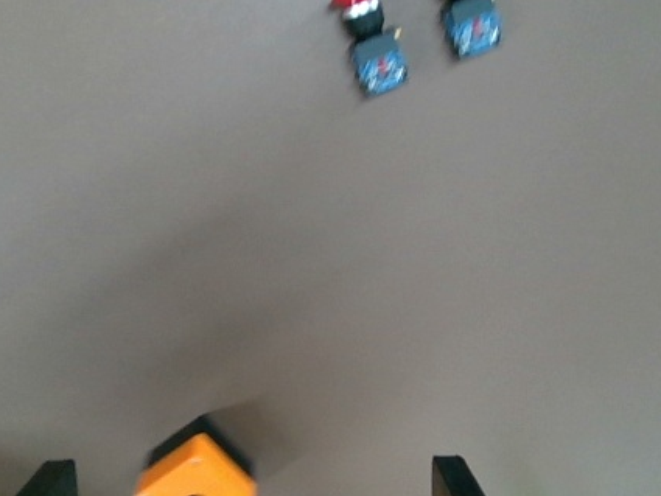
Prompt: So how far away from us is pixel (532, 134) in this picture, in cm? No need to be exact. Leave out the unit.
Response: 51

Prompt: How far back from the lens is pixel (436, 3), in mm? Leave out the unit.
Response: 467

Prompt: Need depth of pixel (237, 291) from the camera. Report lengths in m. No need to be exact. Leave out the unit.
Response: 0.53

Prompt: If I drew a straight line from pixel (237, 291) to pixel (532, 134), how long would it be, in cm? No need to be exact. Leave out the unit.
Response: 28

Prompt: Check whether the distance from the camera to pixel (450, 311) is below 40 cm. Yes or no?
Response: no

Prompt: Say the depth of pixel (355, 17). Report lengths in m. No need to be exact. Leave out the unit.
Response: 0.44

